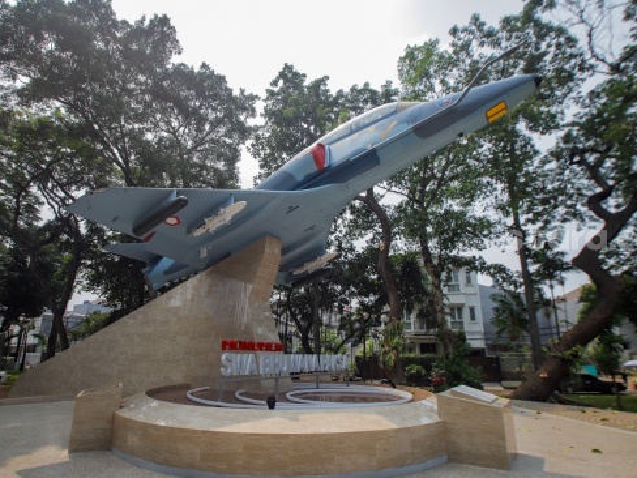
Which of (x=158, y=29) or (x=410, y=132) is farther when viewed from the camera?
(x=158, y=29)

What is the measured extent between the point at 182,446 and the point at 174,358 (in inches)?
366

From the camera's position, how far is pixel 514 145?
23.6 meters

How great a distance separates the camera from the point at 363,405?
9.03 meters

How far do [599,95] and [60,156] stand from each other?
28734 mm

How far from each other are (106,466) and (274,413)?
305cm

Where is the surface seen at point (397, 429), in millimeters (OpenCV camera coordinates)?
(1325, 3235, 6841)

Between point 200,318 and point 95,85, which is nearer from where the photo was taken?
point 200,318

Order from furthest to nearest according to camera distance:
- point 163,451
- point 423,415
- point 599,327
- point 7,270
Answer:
point 7,270
point 599,327
point 423,415
point 163,451

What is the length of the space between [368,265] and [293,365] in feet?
74.4

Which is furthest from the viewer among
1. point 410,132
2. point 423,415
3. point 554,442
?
point 410,132

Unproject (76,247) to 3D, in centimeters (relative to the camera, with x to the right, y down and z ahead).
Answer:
(-1639, 57, 2547)

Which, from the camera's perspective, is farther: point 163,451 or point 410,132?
point 410,132

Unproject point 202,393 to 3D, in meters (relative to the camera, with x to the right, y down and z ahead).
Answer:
(-3.75, 4.99, 12.48)

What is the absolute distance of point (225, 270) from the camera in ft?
52.4

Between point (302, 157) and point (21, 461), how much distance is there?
1201 centimetres

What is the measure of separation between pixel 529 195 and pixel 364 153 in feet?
42.6

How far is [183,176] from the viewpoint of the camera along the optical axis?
944 inches

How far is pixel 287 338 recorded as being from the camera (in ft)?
127

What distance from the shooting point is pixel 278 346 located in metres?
14.7

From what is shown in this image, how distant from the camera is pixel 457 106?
1280 cm

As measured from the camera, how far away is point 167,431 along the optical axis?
6.55 m

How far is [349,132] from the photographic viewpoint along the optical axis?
1466cm
